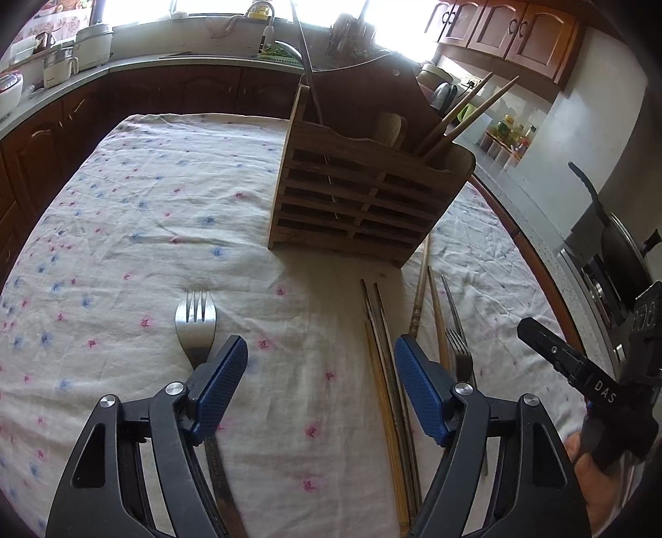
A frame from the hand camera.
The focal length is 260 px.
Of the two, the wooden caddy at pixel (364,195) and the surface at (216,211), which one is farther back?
surface at (216,211)
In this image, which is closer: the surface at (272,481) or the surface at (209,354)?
surface at (272,481)
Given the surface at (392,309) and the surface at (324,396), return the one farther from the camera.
surface at (392,309)
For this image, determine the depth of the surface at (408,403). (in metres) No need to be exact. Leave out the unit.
0.17
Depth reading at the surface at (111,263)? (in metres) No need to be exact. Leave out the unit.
0.16
